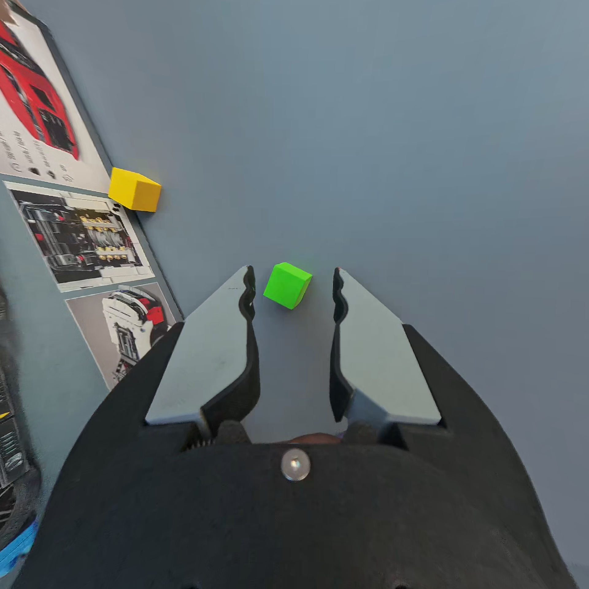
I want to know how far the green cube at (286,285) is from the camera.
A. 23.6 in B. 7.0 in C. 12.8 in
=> B
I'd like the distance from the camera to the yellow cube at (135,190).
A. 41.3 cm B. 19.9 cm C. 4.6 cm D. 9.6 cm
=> B
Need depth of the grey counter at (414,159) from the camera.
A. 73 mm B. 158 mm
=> B
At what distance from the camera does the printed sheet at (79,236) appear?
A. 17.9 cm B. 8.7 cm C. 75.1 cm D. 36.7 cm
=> A
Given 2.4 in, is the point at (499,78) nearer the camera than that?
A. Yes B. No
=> B
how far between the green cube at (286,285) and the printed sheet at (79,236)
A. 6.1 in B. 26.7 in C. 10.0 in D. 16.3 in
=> A
